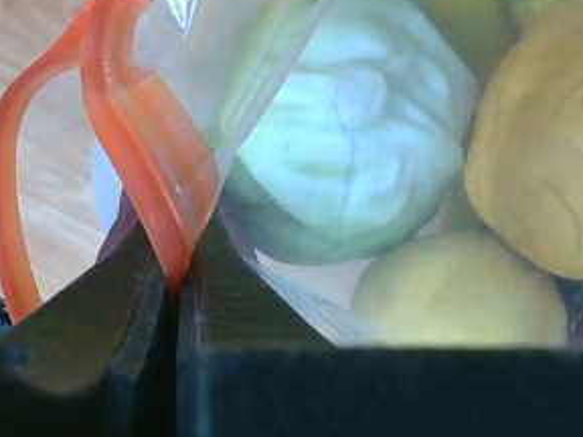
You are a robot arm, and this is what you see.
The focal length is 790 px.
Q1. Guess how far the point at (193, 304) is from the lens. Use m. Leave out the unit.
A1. 0.094

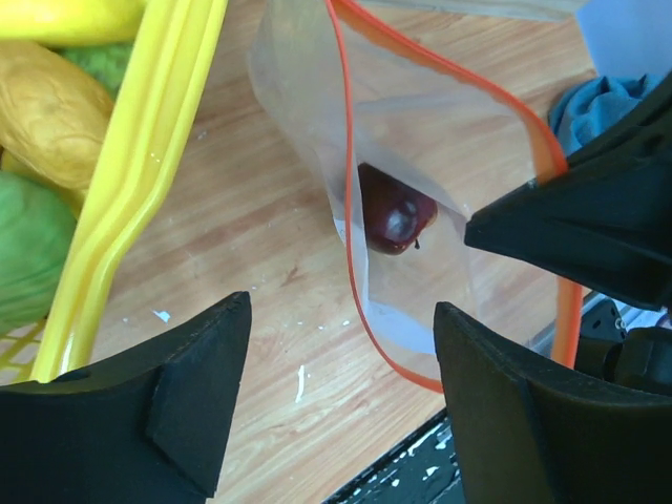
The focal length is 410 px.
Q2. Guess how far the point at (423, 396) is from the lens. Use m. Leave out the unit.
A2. 0.431

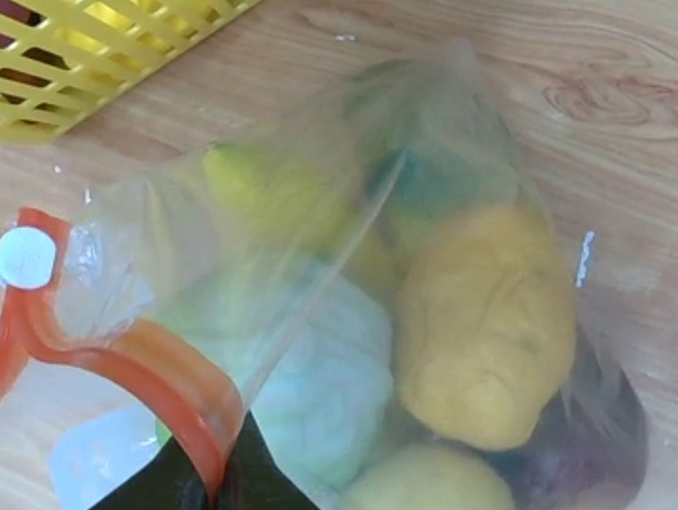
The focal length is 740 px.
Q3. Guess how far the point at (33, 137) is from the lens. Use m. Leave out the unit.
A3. 0.370

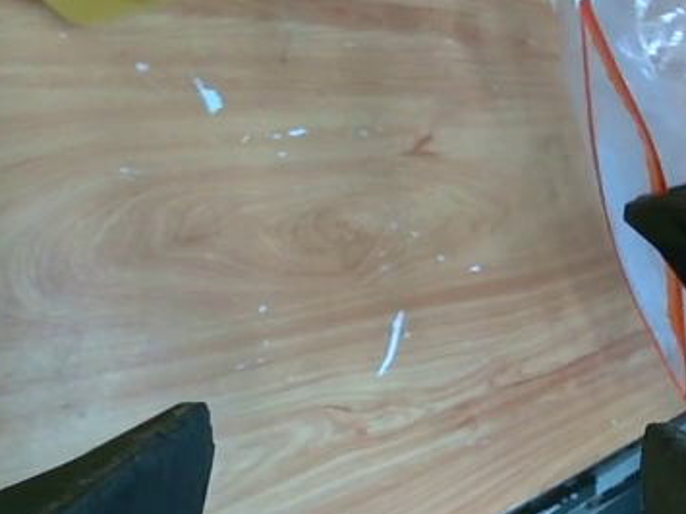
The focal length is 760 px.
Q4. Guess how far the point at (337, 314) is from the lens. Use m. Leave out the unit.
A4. 0.343

